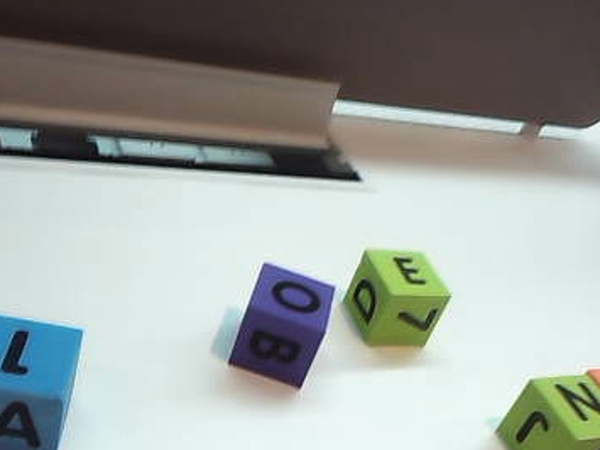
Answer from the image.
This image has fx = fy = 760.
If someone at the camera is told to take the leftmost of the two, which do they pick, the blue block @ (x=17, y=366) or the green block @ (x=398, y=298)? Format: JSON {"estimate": "the blue block"}
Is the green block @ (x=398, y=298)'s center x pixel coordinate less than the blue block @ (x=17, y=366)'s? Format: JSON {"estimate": "no"}
